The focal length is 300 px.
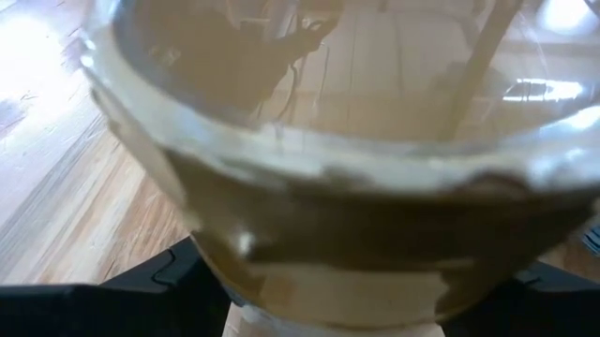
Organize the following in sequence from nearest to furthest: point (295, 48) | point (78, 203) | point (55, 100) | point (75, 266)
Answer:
point (75, 266) < point (78, 203) < point (55, 100) < point (295, 48)

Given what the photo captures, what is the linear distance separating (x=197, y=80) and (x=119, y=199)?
4.10 inches

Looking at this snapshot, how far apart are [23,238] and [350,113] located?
18.4 centimetres

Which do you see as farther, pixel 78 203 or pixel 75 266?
pixel 78 203

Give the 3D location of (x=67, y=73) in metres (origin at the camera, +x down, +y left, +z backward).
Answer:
(-0.073, 0.174, -0.224)

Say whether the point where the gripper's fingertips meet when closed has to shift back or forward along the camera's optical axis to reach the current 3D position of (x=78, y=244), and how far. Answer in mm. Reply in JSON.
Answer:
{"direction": "forward", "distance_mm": 27}

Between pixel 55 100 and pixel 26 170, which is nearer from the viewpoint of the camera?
pixel 26 170

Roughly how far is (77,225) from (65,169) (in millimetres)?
41

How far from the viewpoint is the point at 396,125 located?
0.626 feet

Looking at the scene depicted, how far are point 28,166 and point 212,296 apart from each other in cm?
16.2

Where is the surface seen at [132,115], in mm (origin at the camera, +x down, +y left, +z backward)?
(-35, 107, -190)

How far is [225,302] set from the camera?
8.4 centimetres

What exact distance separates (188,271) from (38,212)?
0.135 meters

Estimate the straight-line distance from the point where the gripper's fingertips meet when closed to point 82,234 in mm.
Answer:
116

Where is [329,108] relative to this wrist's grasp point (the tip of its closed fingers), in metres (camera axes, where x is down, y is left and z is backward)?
(-0.061, -0.008, -0.093)

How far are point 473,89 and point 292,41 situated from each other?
146 millimetres

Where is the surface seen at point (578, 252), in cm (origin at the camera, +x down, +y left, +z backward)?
(3.7, -12.6, -13.6)

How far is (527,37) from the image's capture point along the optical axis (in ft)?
0.860

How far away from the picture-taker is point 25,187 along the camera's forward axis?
0.157m

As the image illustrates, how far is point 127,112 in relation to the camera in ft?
0.630

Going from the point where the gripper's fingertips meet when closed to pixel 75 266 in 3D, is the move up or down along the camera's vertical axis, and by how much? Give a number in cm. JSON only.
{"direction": "down", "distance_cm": 2.2}

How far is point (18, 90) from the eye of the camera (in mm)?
209

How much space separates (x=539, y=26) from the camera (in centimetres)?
27.2

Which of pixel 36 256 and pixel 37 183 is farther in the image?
pixel 37 183

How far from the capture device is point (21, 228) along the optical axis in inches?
5.56

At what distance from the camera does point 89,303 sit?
0.036 meters

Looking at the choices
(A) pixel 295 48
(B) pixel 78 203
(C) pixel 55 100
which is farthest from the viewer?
(A) pixel 295 48
